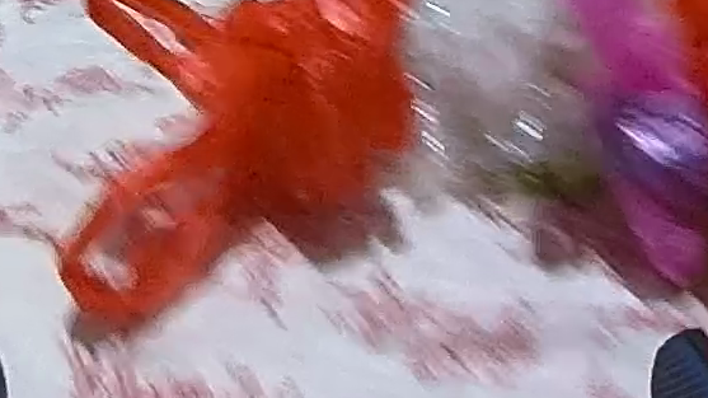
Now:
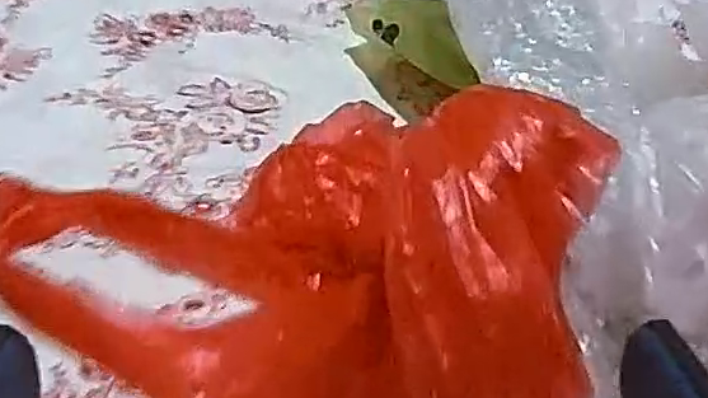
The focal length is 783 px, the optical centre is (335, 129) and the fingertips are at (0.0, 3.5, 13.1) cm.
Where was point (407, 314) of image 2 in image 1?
[305, 51]
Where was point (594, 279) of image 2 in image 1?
[429, 61]
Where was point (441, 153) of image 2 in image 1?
out of view
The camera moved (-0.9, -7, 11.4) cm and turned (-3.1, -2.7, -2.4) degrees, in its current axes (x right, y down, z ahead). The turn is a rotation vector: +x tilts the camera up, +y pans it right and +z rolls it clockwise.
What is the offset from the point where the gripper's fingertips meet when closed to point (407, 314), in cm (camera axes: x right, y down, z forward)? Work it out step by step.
Match in image 1: (305, 51)
Lens distortion: small
Corrected for the turn = (305, 51) rotated by (3.1, 2.7, 2.4) degrees = (346, 8)
Parallax in y = 8 - 314 = -306 px
Pixels from centre = 8 - 129 = -121 px
Depth = (focal length × move down - pixels from centre × move ahead) / parallax = (783 × (-7) - (-121) × 11.4) / (-306) = (-5481 - (-1379.4)) / (-306) = -4101.6 / (-306) = 13.4 cm
Right of the camera = (x - centre x) × depth / focal length = (407 - 335) × 13.4 / 783 = 1.2 cm
Down from the camera = (y - centre y) × depth / focal length = (314 - 129) × 13.4 / 783 = 3.2 cm
Offset = (right, down, depth) - fingertips = (1.2, 3.2, 13.4) - (0.0, 3.5, 13.1) = (1.2, -0.3, 0.3) cm
Would closing now pinch that exact spot? yes
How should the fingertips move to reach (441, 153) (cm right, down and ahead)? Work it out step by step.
Match in image 1: out of view, so can't triangulate
Depth by eye ≈ 14.4 cm
Right of the camera = (x - centre x) × depth / focal length = (441 - 335) × 14.4 / 783 = 1.9 cm
Down from the camera = (y - centre y) × depth / focal length = (153 - 129) × 14.4 / 783 = 0.4 cm
Offset = (right, down, depth) - fingertips = (1.9, 0.4, 14.4) - (0.0, 3.5, 13.1) = (1.9, -3.1, 1.3) cm
Would closing now pinch that exact spot? no
